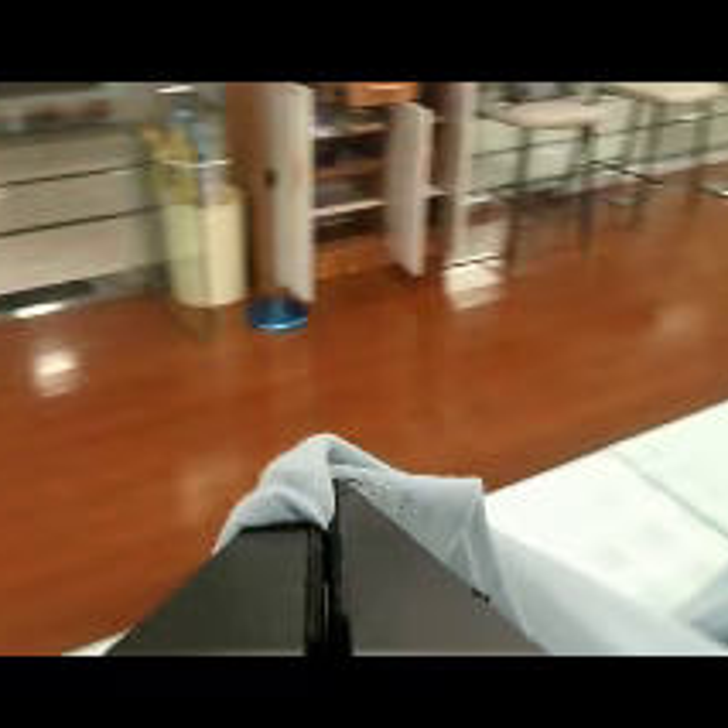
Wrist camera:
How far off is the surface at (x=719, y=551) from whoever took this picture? approximately 104.0 centimetres
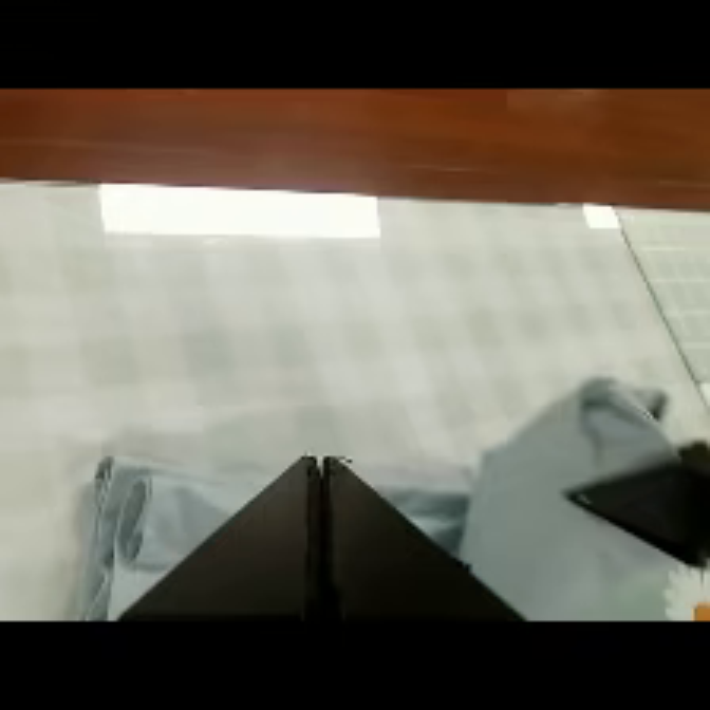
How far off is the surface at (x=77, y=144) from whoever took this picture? approximately 60.1 centimetres
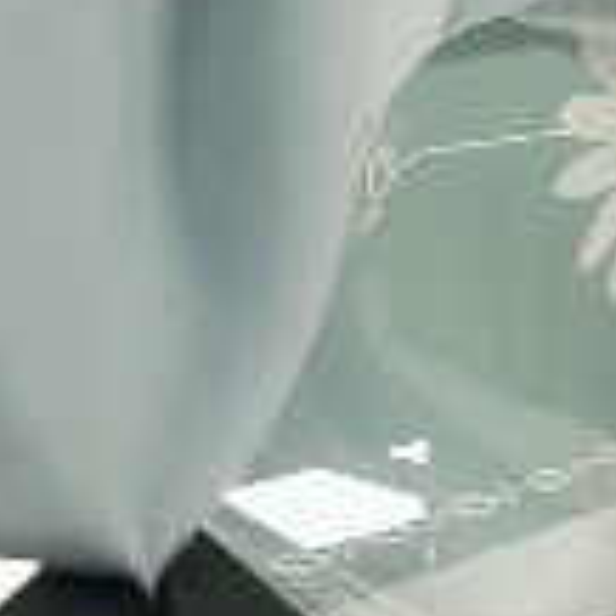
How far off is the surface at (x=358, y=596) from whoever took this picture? approximately 40.1 centimetres
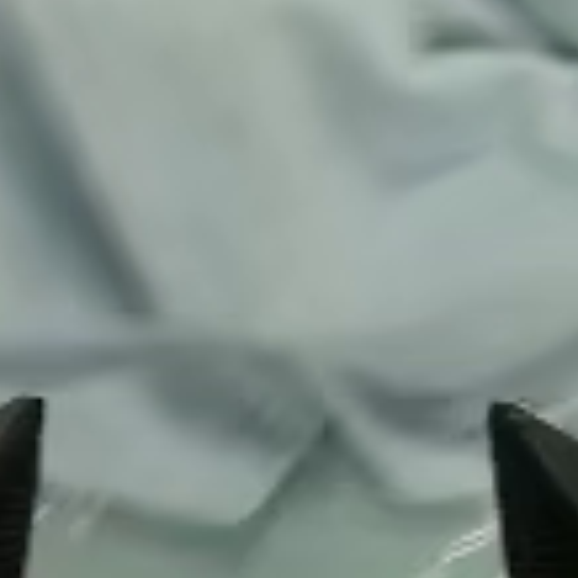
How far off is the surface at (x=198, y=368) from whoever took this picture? approximately 43.1 centimetres
